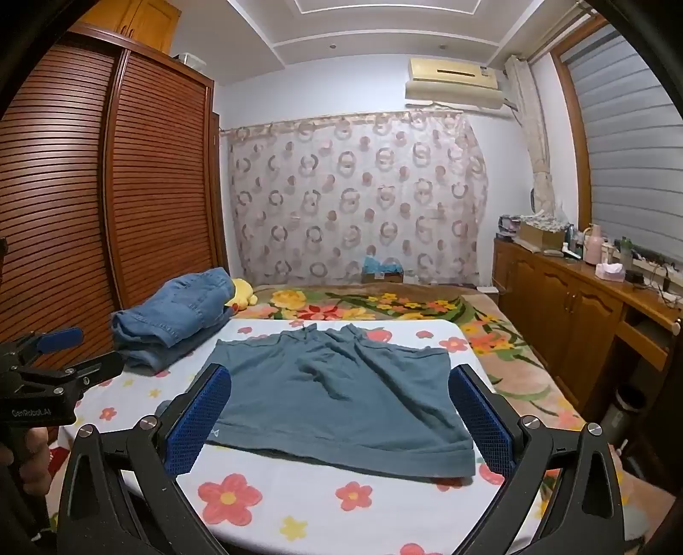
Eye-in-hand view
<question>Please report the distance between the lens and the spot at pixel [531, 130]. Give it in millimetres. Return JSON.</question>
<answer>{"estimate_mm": 1433}</answer>
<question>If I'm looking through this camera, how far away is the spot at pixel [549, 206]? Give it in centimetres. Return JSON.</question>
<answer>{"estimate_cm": 152.1}</answer>
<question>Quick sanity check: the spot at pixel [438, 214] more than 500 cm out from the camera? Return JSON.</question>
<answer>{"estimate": false}</answer>
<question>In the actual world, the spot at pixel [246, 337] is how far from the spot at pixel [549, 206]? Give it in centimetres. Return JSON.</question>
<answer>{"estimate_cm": 217.3}</answer>
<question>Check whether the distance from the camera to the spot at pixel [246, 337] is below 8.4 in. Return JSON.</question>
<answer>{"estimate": false}</answer>
